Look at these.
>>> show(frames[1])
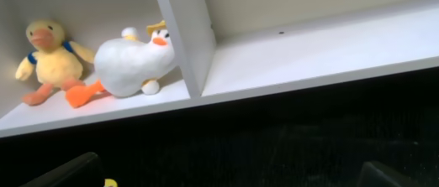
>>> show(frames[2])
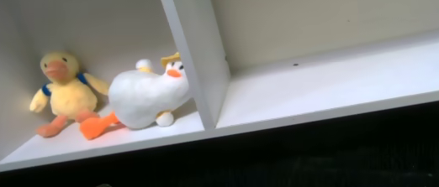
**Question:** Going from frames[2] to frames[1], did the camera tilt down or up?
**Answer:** down

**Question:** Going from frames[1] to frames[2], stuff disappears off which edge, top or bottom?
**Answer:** bottom

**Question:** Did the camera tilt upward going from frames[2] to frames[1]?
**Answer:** no

